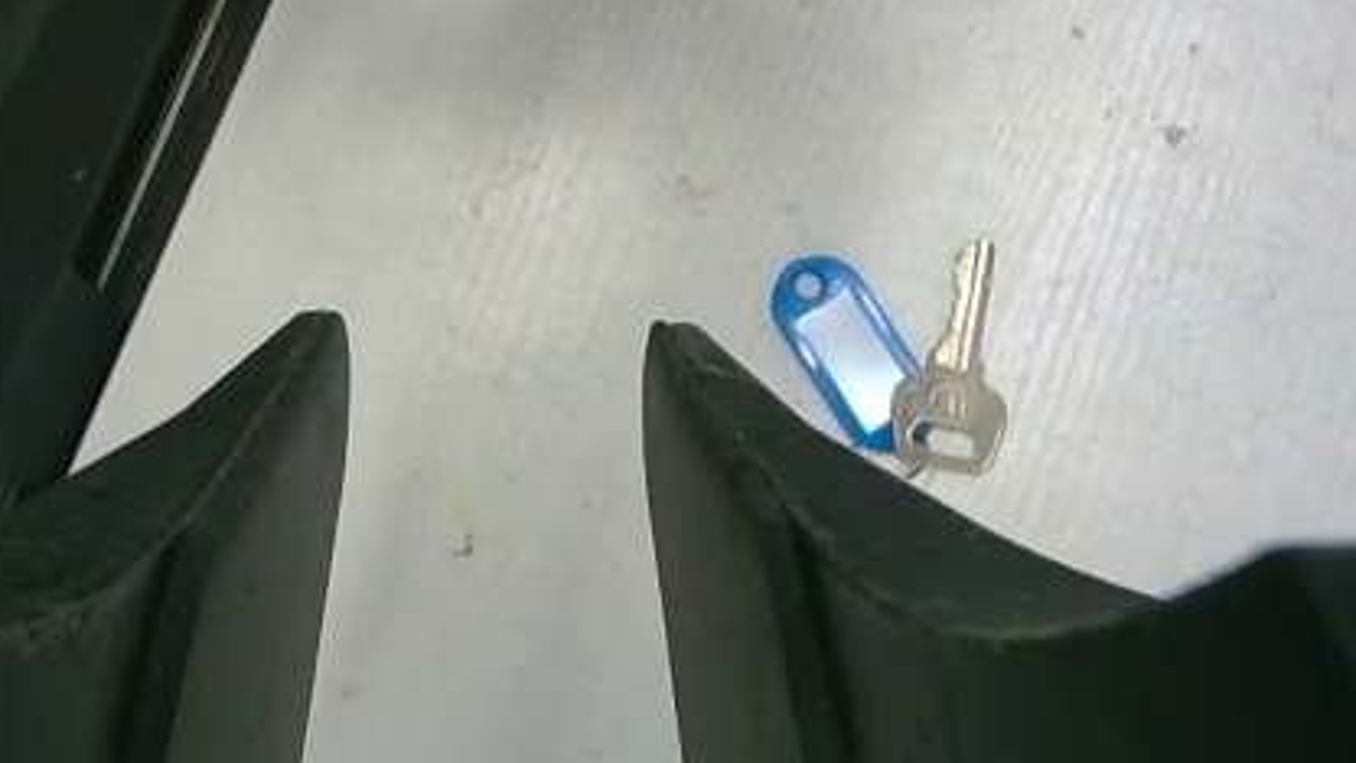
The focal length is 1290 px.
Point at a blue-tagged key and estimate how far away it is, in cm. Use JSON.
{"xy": [839, 327], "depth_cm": 29.7}
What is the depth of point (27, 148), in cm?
35.5
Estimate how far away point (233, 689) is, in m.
0.089
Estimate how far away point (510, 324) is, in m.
0.316
